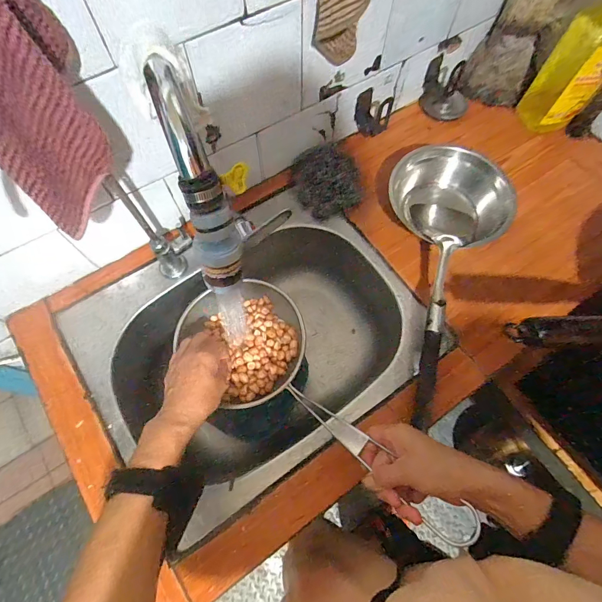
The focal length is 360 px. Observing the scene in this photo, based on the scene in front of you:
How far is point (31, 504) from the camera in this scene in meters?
1.131

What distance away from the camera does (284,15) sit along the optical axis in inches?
16.55

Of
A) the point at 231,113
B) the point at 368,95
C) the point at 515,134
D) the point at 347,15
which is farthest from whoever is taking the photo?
the point at 515,134

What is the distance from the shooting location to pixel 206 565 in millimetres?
417

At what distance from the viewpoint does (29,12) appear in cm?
26.6

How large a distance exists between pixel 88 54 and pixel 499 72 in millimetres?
687

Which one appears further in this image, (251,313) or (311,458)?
(251,313)

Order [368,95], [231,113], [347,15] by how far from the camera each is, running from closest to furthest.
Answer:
[347,15]
[231,113]
[368,95]

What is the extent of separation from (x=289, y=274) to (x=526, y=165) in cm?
50.6

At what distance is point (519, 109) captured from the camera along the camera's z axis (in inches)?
27.27

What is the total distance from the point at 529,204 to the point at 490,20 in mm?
336

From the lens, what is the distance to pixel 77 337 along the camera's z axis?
1.685ft

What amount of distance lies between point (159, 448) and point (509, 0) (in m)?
0.863

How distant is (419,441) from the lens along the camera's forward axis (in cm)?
35.3

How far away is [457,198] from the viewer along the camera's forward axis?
0.599 meters

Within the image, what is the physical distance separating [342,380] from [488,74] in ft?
2.099

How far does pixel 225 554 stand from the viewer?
1.382ft

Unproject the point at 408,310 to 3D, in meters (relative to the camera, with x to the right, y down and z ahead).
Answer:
(0.163, 0.014, 0.546)

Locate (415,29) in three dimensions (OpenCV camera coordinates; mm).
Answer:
(179, -425, 562)

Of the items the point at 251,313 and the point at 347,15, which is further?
the point at 251,313

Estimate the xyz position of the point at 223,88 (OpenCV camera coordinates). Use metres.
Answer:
(-0.096, -0.263, 0.445)

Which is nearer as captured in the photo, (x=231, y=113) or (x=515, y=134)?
(x=231, y=113)

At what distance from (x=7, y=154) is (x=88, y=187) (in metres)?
0.069
